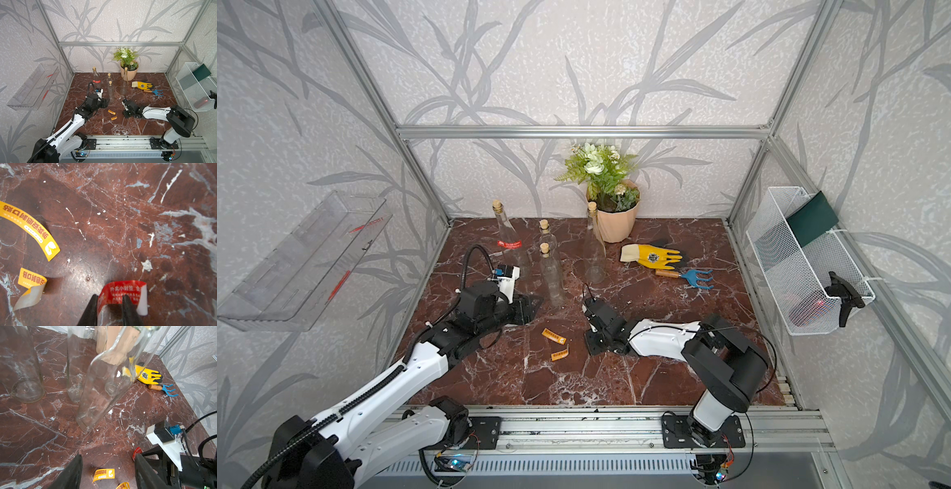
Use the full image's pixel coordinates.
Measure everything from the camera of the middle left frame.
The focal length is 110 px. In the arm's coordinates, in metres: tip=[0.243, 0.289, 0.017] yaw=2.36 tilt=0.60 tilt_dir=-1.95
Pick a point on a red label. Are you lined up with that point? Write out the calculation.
Red label: at (123, 289)
Spot straight below the gripper: (112, 295)
Error right in the picture ≈ 0.011 m
Error up in the picture ≈ 0.007 m
Picture right, in the arm's axes = (cos(yaw), sin(yaw)) = (cos(2.36), sin(2.36)) = (-0.710, 0.704)
Picture up, in the arm's axes = (-sin(yaw), cos(yaw)) = (-0.704, -0.710)
Move = error right · picture right + error up · picture up = 0.011 · (-0.710, 0.704) + 0.007 · (-0.704, -0.710) = (-0.013, 0.003) m
New position = tip + move = (0.243, 0.289) + (-0.013, 0.003) = (0.230, 0.292) m
Length of the move = √((-0.013)² + 0.003²) = 0.013 m
Lined up (within 0.02 m)? 0.013 < 0.02, so yes
